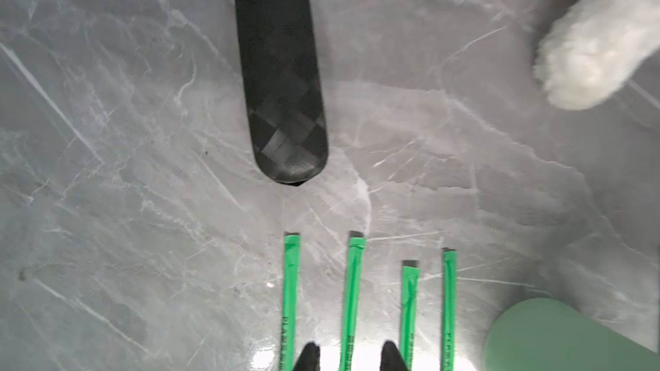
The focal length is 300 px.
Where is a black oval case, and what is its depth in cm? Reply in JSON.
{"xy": [278, 58], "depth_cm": 22.3}
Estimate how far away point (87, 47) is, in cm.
25.5
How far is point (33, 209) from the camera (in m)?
0.255
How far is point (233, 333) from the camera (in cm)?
26.0
